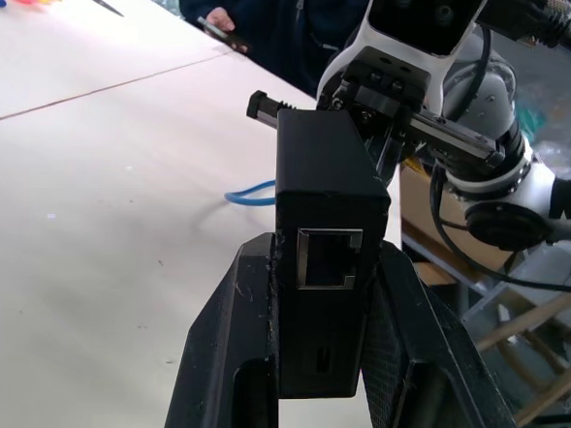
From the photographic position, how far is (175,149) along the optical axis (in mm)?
362

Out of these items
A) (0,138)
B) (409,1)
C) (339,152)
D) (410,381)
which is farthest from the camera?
(0,138)

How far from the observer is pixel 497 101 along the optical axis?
10.44 inches

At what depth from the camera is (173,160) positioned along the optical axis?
13.67 inches

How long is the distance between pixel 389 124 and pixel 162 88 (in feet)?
1.178

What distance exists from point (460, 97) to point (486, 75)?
21 millimetres

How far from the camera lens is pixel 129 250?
0.808 feet

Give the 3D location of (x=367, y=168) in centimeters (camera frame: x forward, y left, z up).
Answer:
(7.9, -1.7, 0.9)

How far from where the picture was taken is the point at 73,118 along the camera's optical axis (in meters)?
0.320

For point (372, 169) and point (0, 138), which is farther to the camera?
point (0, 138)

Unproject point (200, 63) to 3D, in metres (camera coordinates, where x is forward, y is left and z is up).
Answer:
(0.577, 0.130, 0.230)

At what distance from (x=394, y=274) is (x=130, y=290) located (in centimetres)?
18.9

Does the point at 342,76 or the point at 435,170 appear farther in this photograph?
the point at 435,170

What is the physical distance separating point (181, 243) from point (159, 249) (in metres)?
0.018

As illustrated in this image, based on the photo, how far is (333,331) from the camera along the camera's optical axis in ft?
0.262

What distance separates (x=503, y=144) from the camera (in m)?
0.291

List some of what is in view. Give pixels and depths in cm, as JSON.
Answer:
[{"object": "small black box", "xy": [323, 244], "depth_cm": 7.3}]

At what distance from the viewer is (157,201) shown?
0.295 m
